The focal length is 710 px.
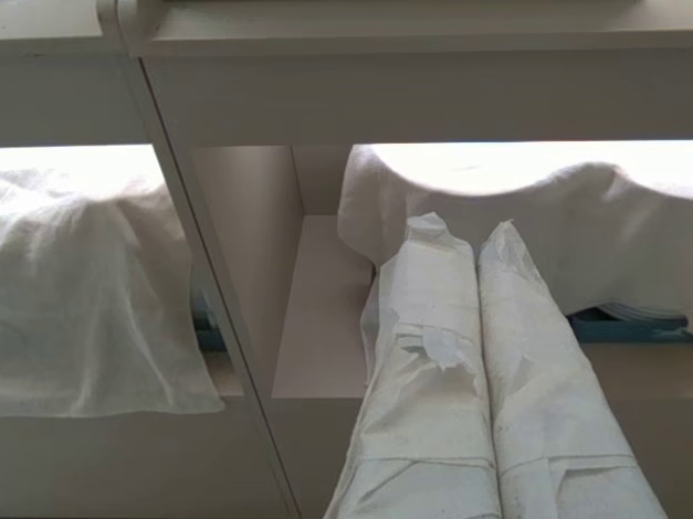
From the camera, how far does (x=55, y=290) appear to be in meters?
0.918

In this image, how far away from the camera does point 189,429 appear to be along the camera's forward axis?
3.251ft

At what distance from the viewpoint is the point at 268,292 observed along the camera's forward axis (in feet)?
2.994

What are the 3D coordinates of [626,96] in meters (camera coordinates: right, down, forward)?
(0.221, -0.129, 0.558)

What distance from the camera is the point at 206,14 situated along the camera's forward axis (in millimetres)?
579

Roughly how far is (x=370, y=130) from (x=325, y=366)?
1.386 feet

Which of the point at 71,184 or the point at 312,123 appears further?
the point at 71,184

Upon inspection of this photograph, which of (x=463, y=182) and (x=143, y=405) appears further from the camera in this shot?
(x=143, y=405)

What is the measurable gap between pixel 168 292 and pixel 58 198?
170 millimetres

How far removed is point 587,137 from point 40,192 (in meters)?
0.664

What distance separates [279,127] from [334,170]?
47.0cm

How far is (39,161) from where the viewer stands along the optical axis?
0.954m

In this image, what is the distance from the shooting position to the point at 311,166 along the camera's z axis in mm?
1088

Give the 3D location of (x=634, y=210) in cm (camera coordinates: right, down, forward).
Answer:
(31.8, -5.4, 77.0)

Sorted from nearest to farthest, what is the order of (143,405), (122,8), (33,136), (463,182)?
(122,8) < (33,136) < (463,182) < (143,405)

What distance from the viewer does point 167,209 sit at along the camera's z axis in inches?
34.51

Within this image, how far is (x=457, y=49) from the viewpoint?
0.542m

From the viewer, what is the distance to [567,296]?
857 millimetres

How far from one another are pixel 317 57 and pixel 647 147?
419mm

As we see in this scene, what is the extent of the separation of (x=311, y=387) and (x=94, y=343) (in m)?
0.276

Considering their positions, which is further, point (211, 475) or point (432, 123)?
point (211, 475)

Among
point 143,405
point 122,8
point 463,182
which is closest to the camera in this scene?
point 122,8

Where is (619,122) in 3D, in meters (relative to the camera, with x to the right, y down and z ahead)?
(0.224, -0.112, 0.577)
